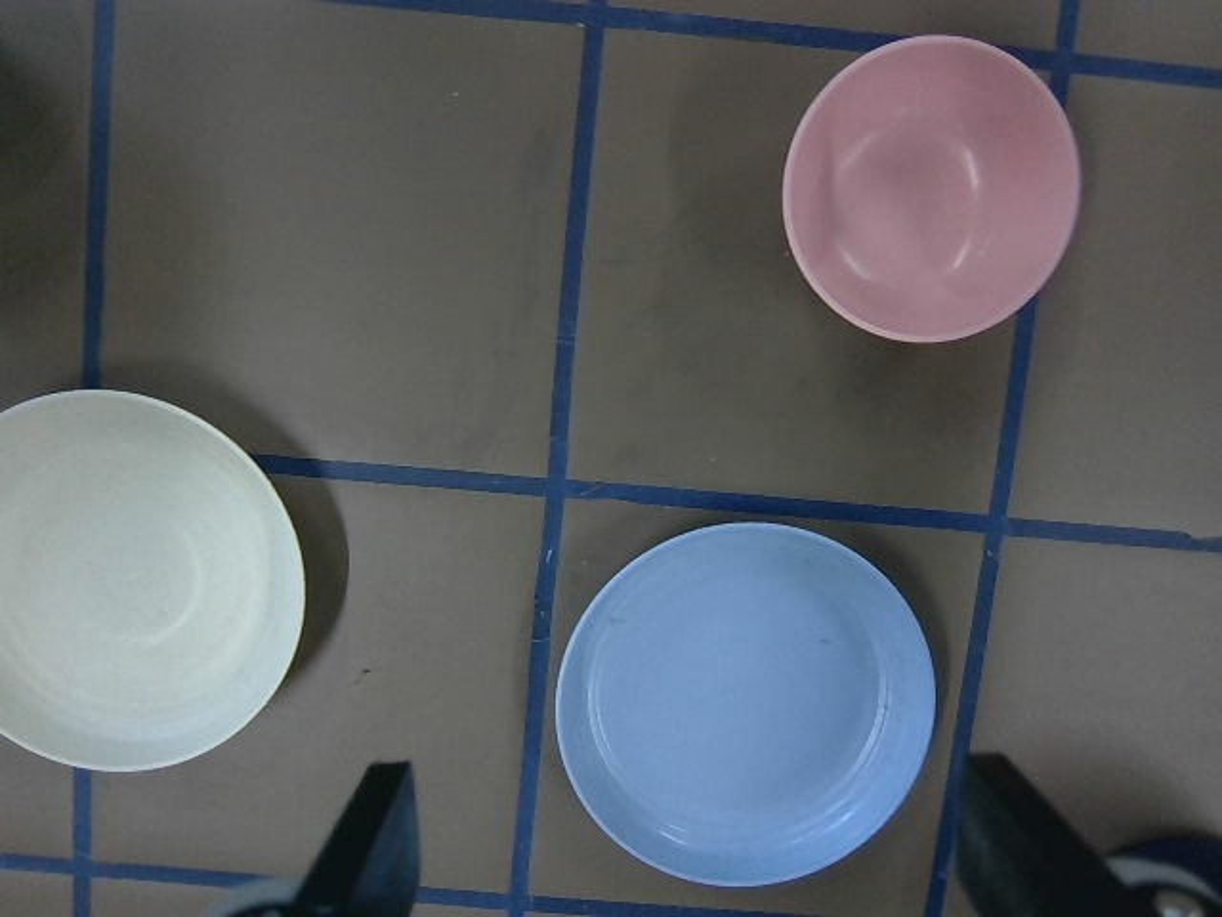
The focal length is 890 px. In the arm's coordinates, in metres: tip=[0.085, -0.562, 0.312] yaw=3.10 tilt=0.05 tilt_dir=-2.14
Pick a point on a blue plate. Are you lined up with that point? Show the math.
Blue plate: at (745, 702)
Going straight down, the gripper lands at: (629, 531)
Error right in the image ≈ 0.060 m
Error up in the image ≈ -0.097 m
Image right, in the arm's axes = (cos(yaw), sin(yaw)) = (cos(3.10), sin(3.10)) = (-0.999, 0.042)
Image up, in the arm's axes = (-sin(yaw), cos(yaw)) = (-0.042, -0.999)
Move = error right × image right + error up × image up = 0.060 × (-0.999, 0.042) + (-0.097) × (-0.042, -0.999) = (-0.056, 0.099) m
Goal = tip + move = (0.085, -0.562) + (-0.056, 0.099) = (0.029, -0.463) m
Length of the move = √((-0.056)² + 0.099²) = 0.114 m
Lined up (within 0.02 m)? 0.114 ≥ 0.02, so no
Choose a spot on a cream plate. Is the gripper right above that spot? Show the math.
Cream plate: at (132, 579)
Going straight down, the gripper lands at: (629, 531)
Error right in the image ≈ -0.264 m
Error up in the image ≈ -0.017 m
Image right, in the arm's axes = (cos(yaw), sin(yaw)) = (cos(3.10), sin(3.10)) = (-0.999, 0.042)
Image up, in the arm's axes = (-sin(yaw), cos(yaw)) = (-0.042, -0.999)
Move = error right × image right + error up × image up = -0.264 × (-0.999, 0.042) + (-0.017) × (-0.042, -0.999) = (0.264, 0.006) m
Goal = tip + move = (0.085, -0.562) + (0.264, 0.006) = (0.349, -0.556) m
Length of the move = √(0.264² + 0.006²) = 0.264 m
Lined up (within 0.02 m)? 0.264 ≥ 0.02, so no
